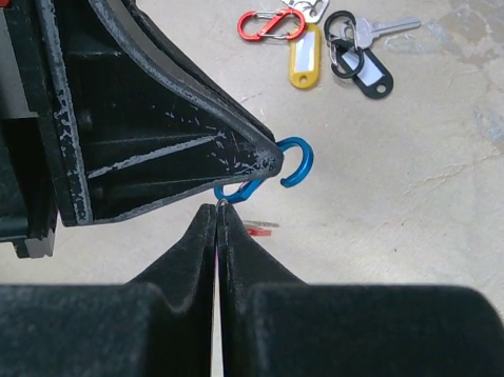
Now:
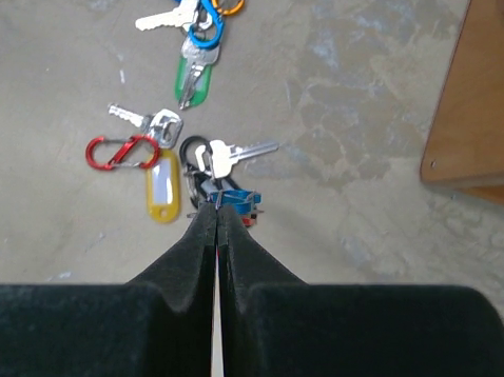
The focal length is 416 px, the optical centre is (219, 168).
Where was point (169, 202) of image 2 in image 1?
[310, 70]
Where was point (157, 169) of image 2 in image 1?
[301, 41]
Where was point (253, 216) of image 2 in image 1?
[388, 88]
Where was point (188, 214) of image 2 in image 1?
[327, 82]
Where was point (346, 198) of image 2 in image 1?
[487, 75]
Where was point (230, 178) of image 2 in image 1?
[370, 51]
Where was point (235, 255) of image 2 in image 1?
on the gripper
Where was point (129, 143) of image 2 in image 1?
[276, 18]
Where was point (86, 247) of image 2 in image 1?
hidden
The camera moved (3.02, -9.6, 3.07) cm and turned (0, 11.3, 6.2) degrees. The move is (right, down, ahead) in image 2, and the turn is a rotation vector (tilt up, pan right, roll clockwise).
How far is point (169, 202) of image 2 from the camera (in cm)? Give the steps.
Match in image 1: (310, 70)
Lens distortion: small
Without the rotation = (310, 70) rotated by (0, -11.3, -6.2) degrees = (216, 67)
Disparity in y = 67 - 202 = -135 px
Pixels from centre = 67 - 168 = -101 px
Depth = (focal length × move down - pixels from centre × move ahead) / disparity = (416 × (-9.6) - (-101) × 3.07) / (-135) = (-3993.6 - (-310.07)) / (-135) = -3683.53 / (-135) = 27.3 cm
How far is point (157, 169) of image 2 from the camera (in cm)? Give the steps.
Match in image 1: (301, 41)
Lens distortion: small
Without the rotation = (301, 41) rotated by (0, -11.3, -6.2) degrees = (204, 39)
Disparity in y = 39 - 169 = -130 px
Pixels from centre = 39 - 168 = -129 px
Depth = (focal length × move down - pixels from centre × move ahead) / disparity = (416 × (-9.6) - (-129) × 3.07) / (-130) = (-3993.6 - (-396.03)) / (-130) = -3597.57 / (-130) = 27.7 cm
